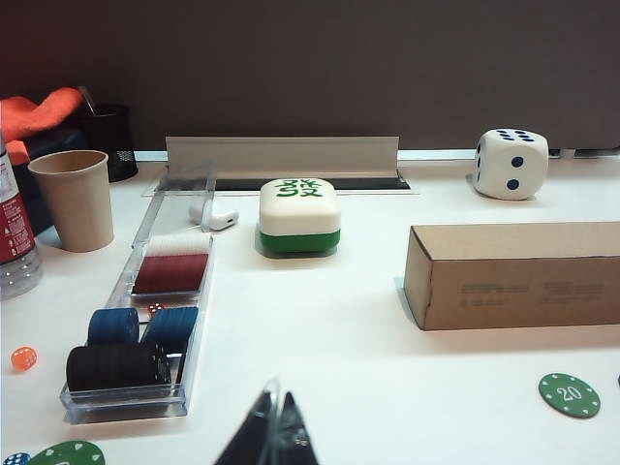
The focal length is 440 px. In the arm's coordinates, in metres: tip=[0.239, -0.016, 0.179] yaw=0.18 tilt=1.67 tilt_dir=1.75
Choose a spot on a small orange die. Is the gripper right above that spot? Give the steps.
Small orange die: at (24, 357)
Going straight down, the gripper lands: below the image
Offset right in the image ≈ -0.210 m
Offset up in the image ≈ 0.185 m
Image right, in the arm's axes = (cos(yaw), sin(yaw)) = (cos(0.18), sin(0.18)) = (0.984, 0.179)
Image up, in the arm's axes = (-sin(yaw), cos(yaw)) = (-0.179, 0.984)
Move = offset right × image right + offset up × image up = -0.210 × (0.984, 0.179) + 0.185 × (-0.179, 0.984) = (-0.240, 0.144) m
Goal = tip + move = (0.239, -0.016) + (-0.240, 0.144) = (-0.001, 0.128) m
Distance to move = √((-0.240)² + 0.144²) = 0.280 m
Lined up (within 0.02 m)? 0.280 ≥ 0.02, so no
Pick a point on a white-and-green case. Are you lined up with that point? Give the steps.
White-and-green case: at (301, 216)
Going straight down, the gripper lands: below the image
Offset right in the image ≈ -0.013 m
Offset up in the image ≈ 0.343 m
Image right, in the arm's axes = (cos(yaw), sin(yaw)) = (cos(0.18), sin(0.18)) = (0.984, 0.179)
Image up, in the arm's axes = (-sin(yaw), cos(yaw)) = (-0.179, 0.984)
Move = offset right × image right + offset up × image up = -0.013 × (0.984, 0.179) + 0.343 × (-0.179, 0.984) = (-0.074, 0.335) m
Goal = tip + move = (0.239, -0.016) + (-0.074, 0.335) = (0.165, 0.319) m
Distance to move = √((-0.074)² + 0.335²) = 0.343 m
Lined up (within 0.02 m)? 0.343 ≥ 0.02, so no
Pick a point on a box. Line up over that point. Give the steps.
Box: at (523, 276)
Going straight down, the gripper lands: below the image
Offset right in the image ≈ 0.167 m
Offset up in the image ≈ 0.237 m
Image right, in the arm's axes = (cos(yaw), sin(yaw)) = (cos(0.18), sin(0.18)) = (0.984, 0.179)
Image up, in the arm's axes = (-sin(yaw), cos(yaw)) = (-0.179, 0.984)
Move = offset right × image right + offset up × image up = 0.167 × (0.984, 0.179) + 0.237 × (-0.179, 0.984) = (0.122, 0.263) m
Goal = tip + move = (0.239, -0.016) + (0.122, 0.263) = (0.361, 0.247) m
Distance to move = √(0.122² + 0.263²) = 0.290 m
Already lined up (within 0.02 m)? 0.290 ≥ 0.02, so no
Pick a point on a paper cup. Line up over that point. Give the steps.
Paper cup: at (73, 199)
Going straight down, the gripper lands: below the image
Offset right in the image ≈ -0.245 m
Offset up in the image ≈ 0.351 m
Image right, in the arm's axes = (cos(yaw), sin(yaw)) = (cos(0.18), sin(0.18)) = (0.984, 0.179)
Image up, in the arm's axes = (-sin(yaw), cos(yaw)) = (-0.179, 0.984)
Move = offset right × image right + offset up × image up = -0.245 × (0.984, 0.179) + 0.351 × (-0.179, 0.984) = (-0.304, 0.302) m
Goal = tip + move = (0.239, -0.016) + (-0.304, 0.302) = (-0.065, 0.286) m
Distance to move = √((-0.304)² + 0.302²) = 0.429 m
Already lined up (within 0.02 m)? 0.429 ≥ 0.02, so no
